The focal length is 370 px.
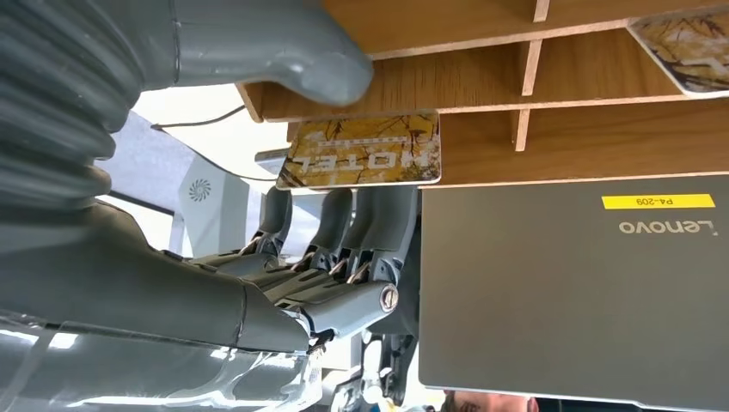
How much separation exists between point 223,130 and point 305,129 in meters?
0.323

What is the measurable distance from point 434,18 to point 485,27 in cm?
1.7

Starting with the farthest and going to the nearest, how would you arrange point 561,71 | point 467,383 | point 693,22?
1. point 467,383
2. point 561,71
3. point 693,22

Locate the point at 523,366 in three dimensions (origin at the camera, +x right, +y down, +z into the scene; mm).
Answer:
(105, 103, 243)

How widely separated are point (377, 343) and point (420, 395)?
331 millimetres

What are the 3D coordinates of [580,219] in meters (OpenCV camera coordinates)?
(0.171, 0.007, 0.290)

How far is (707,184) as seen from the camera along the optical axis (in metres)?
0.285

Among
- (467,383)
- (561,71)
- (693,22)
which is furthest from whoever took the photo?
(467,383)

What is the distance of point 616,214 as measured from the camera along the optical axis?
0.287m

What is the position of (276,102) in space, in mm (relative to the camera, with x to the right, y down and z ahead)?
(-36, -45, 152)

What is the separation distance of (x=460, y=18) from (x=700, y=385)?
10.17 inches

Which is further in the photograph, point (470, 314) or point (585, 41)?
point (470, 314)

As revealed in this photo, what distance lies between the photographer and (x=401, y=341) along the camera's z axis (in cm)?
201.2

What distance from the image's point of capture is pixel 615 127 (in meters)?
0.149

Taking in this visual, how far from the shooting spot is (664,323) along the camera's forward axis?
9.48 inches

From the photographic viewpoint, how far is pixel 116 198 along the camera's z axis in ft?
10.675

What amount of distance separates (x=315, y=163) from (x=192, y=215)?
1.432 metres

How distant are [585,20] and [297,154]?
0.102m

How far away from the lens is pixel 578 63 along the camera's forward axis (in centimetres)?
13.3

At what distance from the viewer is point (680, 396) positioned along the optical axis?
0.219 meters

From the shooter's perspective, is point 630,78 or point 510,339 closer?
point 630,78

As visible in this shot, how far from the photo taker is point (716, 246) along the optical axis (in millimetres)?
260

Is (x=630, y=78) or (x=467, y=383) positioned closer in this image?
(x=630, y=78)
